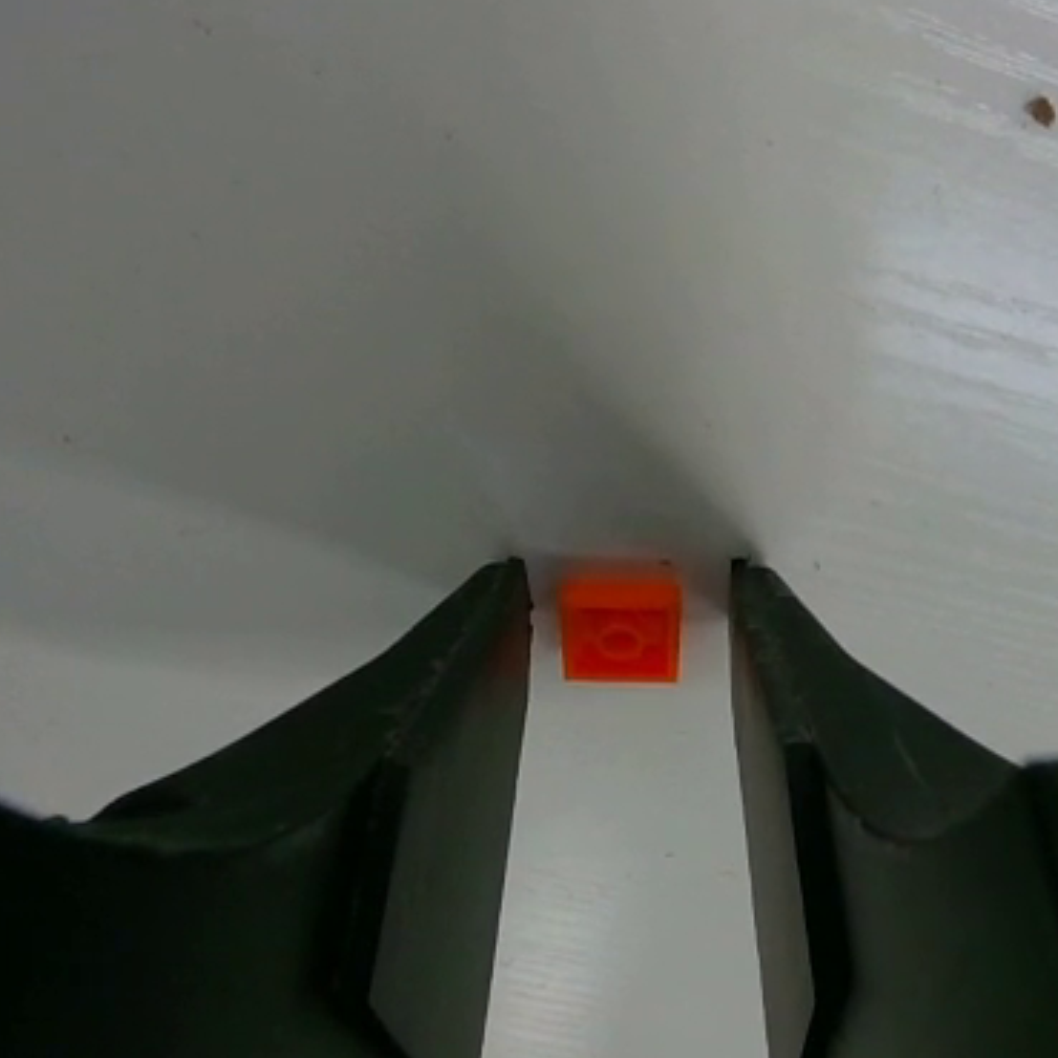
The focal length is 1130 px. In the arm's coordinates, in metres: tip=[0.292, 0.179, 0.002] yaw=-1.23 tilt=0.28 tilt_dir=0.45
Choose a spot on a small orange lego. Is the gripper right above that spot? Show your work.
Small orange lego: pixel (623, 617)
Where the gripper would land: (625, 588)
Gap right in the picture: about 0.000 m
Gap up in the picture: about -0.002 m
Picture right, in the arm's axes = (cos(yaw), sin(yaw)) = (cos(-1.23), sin(-1.23)) = (0.334, -0.942)
Picture up, in the arm's axes = (-sin(yaw), cos(yaw)) = (0.942, 0.334)
Move = gap right * picture right + gap up * picture up = 0.000 * (0.334, -0.942) + (-0.002) * (0.942, 0.334) = (-0.002, -0.001) m
Goal = tip + move = (0.292, 0.179) + (-0.002, -0.001) = (0.290, 0.178) m
Distance to move = sqrt((-0.002)^2 + (-0.001)^2) = 0.002 m
Lined up (within 0.02 m)? 0.002 < 0.02, so yes
